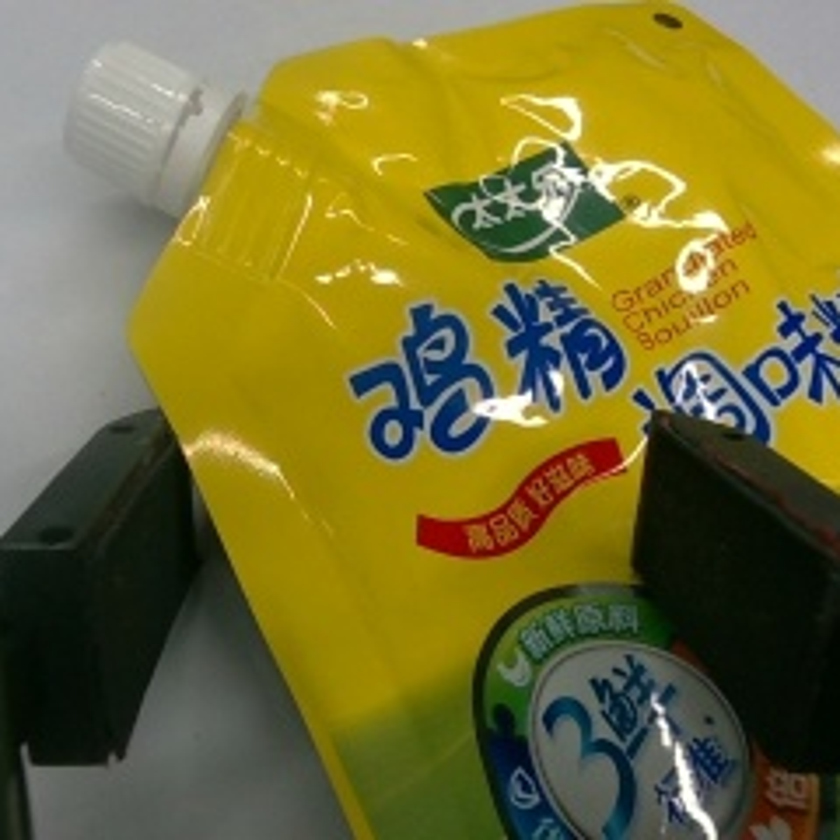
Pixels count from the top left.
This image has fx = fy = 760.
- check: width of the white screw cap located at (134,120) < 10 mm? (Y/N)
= N
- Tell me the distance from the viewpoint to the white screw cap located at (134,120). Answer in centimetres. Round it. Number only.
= 11
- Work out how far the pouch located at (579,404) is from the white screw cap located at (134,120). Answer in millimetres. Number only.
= 79
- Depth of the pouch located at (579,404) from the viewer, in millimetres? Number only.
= 118
